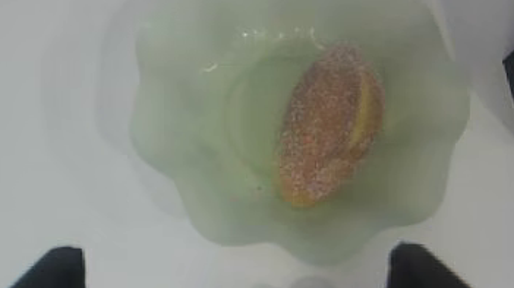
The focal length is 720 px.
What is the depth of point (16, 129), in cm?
50.3
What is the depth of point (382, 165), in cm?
49.0
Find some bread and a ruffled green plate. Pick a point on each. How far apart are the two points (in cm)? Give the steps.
Bread: pixel (333, 117), depth ≈ 45.0 cm
Ruffled green plate: pixel (226, 50), depth ≈ 51.9 cm
Offset across the image ≈ 8.2 cm
Depth offset = 51.9 - 45.0 = 6.9 cm
Total distance = √(offset across the image² + depth offset²) = √(8.2² + 6.9²) = 10.7 cm
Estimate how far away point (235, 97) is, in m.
0.517
